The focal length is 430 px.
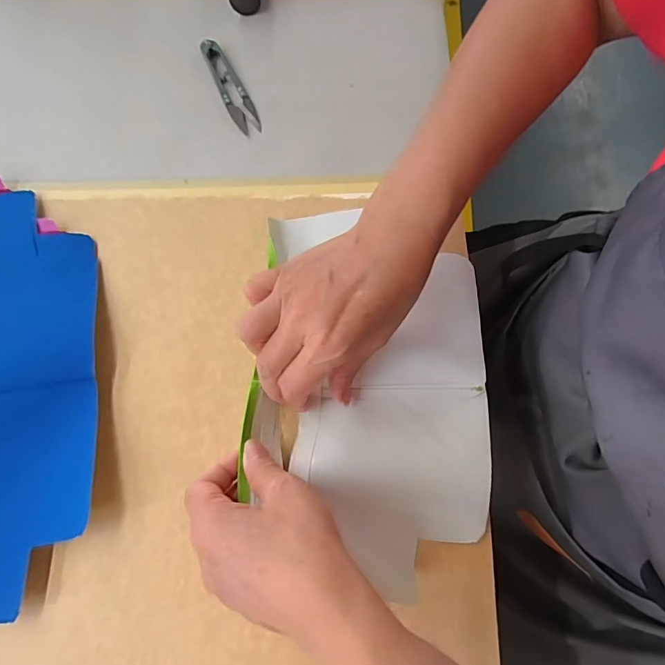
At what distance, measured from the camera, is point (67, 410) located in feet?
1.067

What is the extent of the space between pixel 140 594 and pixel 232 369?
0.161m

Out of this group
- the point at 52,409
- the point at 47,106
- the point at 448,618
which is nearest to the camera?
the point at 448,618

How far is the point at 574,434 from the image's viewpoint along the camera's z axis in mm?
277

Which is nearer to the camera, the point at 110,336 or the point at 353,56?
the point at 110,336

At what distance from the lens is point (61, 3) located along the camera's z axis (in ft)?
1.443

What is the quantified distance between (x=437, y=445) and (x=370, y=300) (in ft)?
0.392

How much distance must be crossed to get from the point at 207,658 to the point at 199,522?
0.385 feet

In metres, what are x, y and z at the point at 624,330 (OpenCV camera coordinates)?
(0.144, -0.001, 0.201)

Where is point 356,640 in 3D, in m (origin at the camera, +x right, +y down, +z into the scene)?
(0.011, 0.133, 0.186)

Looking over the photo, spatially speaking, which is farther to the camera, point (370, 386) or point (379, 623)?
point (370, 386)

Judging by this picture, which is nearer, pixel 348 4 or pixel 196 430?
pixel 196 430

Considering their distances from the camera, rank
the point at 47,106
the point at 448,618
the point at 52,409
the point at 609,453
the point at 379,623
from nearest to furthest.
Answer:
the point at 379,623 < the point at 609,453 < the point at 448,618 < the point at 52,409 < the point at 47,106

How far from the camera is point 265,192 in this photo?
37.0 cm

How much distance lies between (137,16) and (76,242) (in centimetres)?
24.0

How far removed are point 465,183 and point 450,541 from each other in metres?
0.236

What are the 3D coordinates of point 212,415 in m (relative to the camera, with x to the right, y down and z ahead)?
(-0.087, 0.062, 0.327)

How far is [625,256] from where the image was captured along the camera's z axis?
20.6 centimetres

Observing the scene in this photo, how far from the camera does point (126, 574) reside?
305mm

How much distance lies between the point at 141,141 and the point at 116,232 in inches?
3.38

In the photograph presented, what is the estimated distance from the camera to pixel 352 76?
39.4 centimetres

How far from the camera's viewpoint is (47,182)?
39.2cm

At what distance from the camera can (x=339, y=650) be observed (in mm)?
186
